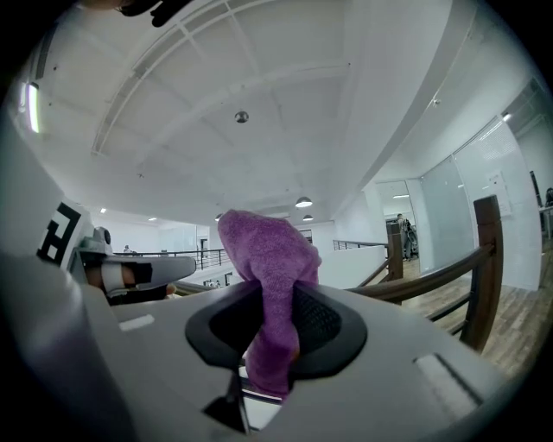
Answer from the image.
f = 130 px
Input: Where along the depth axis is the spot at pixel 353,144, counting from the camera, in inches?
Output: about 79.7 in
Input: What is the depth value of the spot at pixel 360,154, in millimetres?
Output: about 1850 mm
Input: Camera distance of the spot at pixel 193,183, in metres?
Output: about 4.353 m
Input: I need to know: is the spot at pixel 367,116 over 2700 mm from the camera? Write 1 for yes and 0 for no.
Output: 0
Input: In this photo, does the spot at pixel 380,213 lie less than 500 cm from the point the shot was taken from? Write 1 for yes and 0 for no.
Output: 1
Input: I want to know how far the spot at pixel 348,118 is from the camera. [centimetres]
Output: about 188.8 cm
